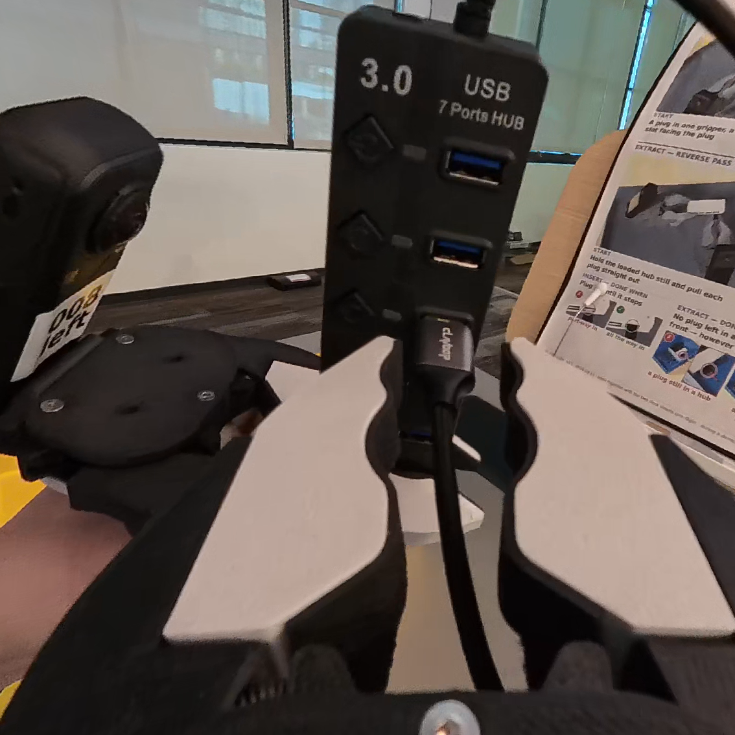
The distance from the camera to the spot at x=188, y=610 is 70 mm.
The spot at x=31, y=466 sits 172 mm from the camera.
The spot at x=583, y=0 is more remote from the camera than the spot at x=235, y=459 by 3915 mm.
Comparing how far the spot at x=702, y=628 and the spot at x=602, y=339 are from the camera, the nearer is the spot at x=702, y=628.
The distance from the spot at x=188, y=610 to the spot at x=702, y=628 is 64 mm.
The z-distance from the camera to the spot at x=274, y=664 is 66 mm.
